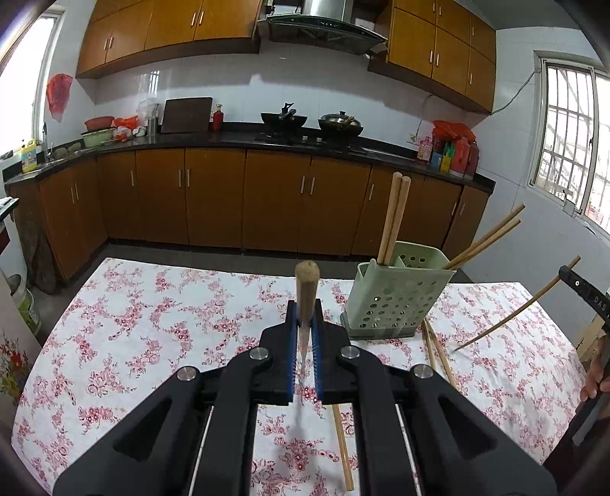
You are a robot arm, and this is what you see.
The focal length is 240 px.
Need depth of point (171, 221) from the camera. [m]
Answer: 1.37
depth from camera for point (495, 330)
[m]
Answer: 0.36
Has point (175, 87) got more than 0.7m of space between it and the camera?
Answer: Yes
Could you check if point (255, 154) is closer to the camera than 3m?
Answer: Yes
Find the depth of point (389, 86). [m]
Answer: 1.52
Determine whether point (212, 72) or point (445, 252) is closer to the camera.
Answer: point (212, 72)
